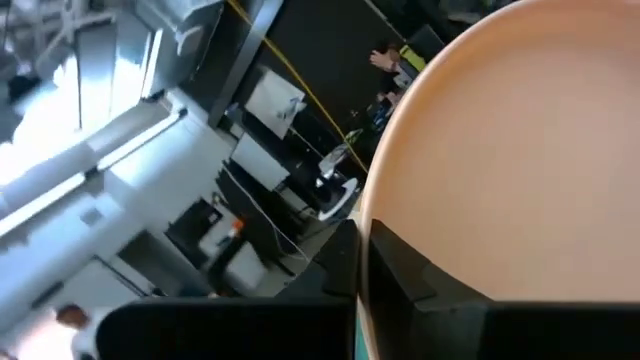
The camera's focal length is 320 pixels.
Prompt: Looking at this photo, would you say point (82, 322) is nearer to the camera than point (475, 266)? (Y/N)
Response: N

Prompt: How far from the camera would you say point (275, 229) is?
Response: Somewhere near 3.96 metres.

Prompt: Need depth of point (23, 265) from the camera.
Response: 2.87 metres.

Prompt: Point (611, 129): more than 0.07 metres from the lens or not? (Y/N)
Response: Y

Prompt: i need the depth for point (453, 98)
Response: Roughly 0.12 metres from the viewpoint.

